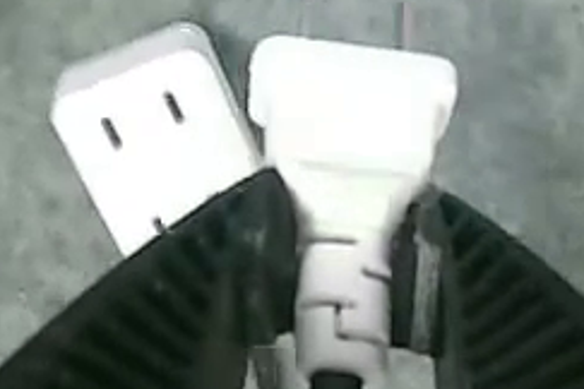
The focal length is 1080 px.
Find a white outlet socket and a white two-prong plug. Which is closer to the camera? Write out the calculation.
White outlet socket: pixel (157, 133), depth ~ 20.0 cm
White two-prong plug: pixel (352, 106), depth ~ 13.3 cm
Compare the depths: 13.3 < 20.0
Closer to the camera: white two-prong plug
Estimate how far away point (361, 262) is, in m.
0.127
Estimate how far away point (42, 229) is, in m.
0.218
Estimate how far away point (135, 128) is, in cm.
19.9
